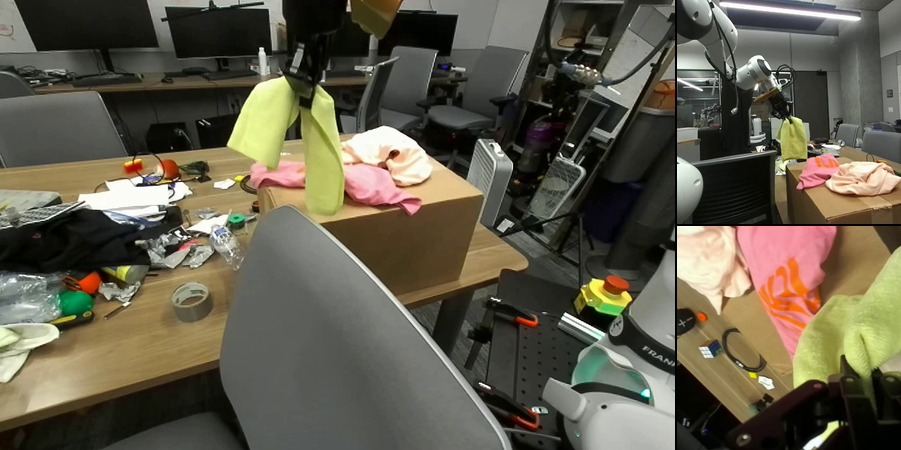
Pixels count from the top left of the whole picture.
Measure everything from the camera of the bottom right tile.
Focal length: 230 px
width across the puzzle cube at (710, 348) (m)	0.087
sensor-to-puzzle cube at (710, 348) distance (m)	0.973
